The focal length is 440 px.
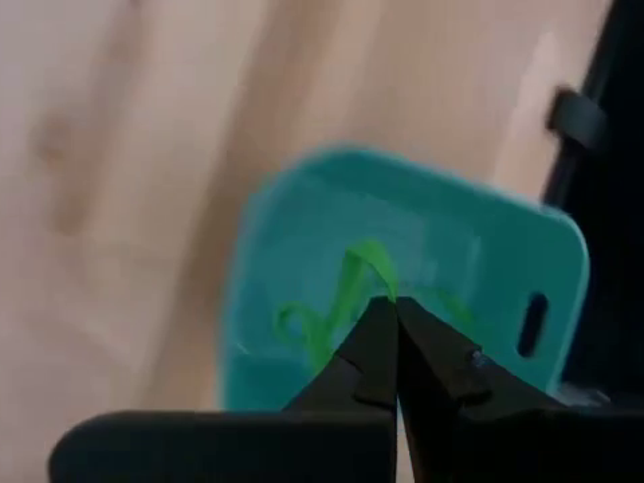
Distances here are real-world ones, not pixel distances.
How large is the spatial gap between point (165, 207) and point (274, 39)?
3.13 inches

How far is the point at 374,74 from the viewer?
19.7 cm

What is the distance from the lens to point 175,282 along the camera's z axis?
0.179 m

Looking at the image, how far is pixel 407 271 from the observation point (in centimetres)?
22.0

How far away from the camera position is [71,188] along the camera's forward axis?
0.520 feet

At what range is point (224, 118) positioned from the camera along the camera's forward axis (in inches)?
6.87

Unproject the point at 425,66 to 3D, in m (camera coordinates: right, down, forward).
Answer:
(0.050, -0.084, 0.206)

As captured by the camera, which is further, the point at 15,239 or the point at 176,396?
the point at 176,396

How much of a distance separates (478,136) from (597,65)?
102mm

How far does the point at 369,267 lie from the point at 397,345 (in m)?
0.127

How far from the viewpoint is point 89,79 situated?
154 millimetres

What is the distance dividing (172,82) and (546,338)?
0.195m

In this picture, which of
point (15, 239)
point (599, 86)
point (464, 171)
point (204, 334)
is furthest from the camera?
point (599, 86)

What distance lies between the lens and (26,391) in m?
0.165

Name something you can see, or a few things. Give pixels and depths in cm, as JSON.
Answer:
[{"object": "teal basket", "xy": [505, 255], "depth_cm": 21.9}]

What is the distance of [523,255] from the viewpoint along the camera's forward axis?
0.685 ft

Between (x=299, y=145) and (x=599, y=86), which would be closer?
(x=299, y=145)

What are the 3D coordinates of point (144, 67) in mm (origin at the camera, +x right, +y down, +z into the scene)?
(-64, -62, 160)
